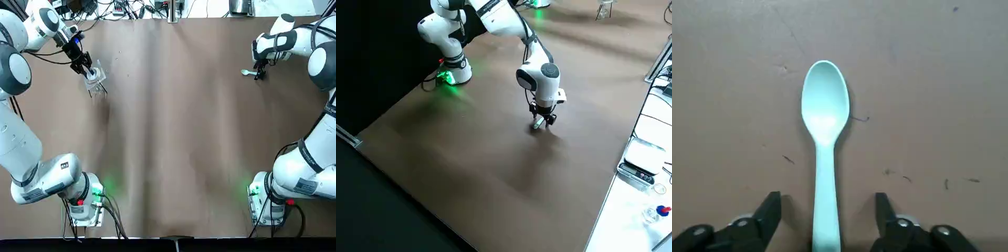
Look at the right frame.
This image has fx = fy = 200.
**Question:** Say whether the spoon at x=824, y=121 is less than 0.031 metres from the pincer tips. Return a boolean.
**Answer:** false

